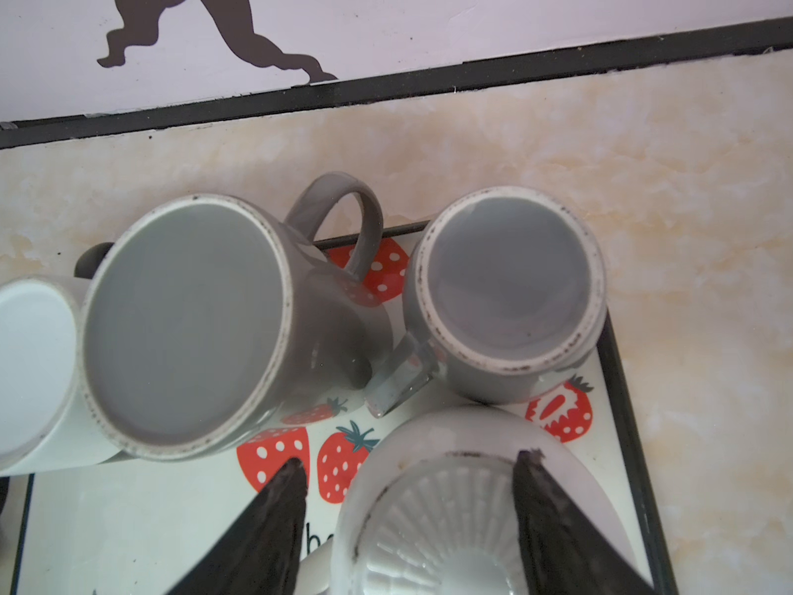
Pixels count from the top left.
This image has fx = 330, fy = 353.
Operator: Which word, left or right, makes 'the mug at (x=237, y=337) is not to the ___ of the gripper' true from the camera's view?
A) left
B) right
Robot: B
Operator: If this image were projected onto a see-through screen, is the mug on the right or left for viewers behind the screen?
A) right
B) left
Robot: A
